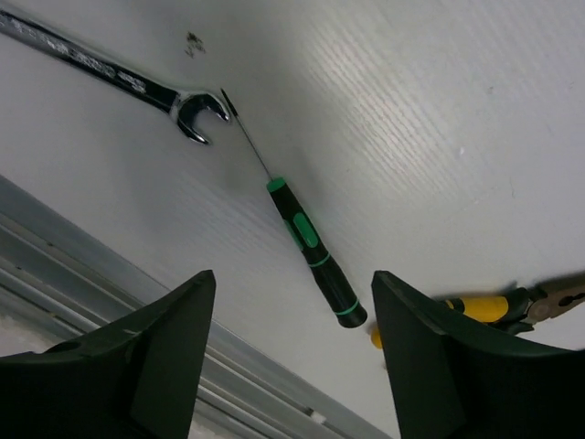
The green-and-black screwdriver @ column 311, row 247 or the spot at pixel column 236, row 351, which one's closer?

green-and-black screwdriver @ column 311, row 247

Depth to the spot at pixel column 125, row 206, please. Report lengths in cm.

18.7

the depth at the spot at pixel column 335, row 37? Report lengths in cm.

15.6

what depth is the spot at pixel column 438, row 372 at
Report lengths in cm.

8.1

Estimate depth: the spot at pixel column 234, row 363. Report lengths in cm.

24.1

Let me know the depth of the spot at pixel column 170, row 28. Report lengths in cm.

15.1

